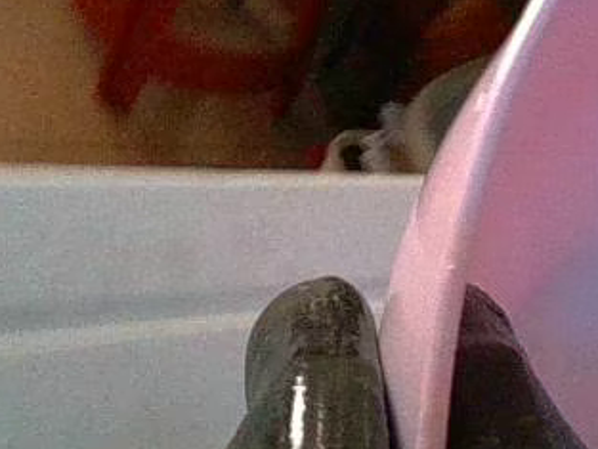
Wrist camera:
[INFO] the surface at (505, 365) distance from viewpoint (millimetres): 68
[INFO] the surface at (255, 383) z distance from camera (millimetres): 74
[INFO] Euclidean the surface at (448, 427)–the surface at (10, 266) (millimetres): 78
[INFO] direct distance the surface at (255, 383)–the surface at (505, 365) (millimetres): 24
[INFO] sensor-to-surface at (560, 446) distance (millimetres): 62
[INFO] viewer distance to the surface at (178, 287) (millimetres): 126
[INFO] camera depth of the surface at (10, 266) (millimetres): 117
